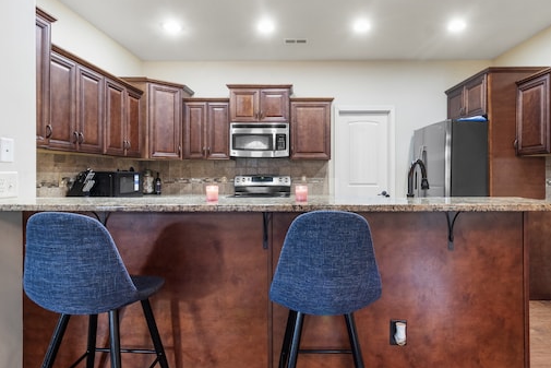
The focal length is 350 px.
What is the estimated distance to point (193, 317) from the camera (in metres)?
1.71

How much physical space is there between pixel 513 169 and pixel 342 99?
6.79 ft

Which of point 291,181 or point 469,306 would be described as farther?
point 291,181

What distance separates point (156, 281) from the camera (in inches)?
61.3

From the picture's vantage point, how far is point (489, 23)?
3262 mm

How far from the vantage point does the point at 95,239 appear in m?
1.26

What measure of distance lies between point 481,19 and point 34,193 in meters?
3.79

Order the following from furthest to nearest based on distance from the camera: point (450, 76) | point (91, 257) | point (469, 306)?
point (450, 76) > point (469, 306) > point (91, 257)

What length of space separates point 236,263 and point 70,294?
0.69 meters

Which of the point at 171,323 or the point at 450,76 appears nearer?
the point at 171,323

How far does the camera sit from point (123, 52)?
4.02 metres

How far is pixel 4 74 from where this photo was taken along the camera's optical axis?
164 centimetres

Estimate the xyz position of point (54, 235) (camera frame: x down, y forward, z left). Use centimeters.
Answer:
(18, 126, 78)

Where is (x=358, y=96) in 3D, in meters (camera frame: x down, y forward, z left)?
(-1.12, 4.39, -1.06)

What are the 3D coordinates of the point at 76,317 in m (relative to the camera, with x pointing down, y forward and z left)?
(0.66, 1.74, 0.98)

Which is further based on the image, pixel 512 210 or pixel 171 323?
pixel 171 323

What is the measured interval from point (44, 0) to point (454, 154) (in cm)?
376

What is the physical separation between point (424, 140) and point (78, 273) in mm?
3566

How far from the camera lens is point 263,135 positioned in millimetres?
4016

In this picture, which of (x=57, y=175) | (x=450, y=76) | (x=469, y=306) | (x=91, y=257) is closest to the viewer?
(x=91, y=257)

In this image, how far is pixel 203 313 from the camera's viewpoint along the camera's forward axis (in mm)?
1709

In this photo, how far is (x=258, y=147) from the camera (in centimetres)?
402

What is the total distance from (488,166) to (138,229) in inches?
123
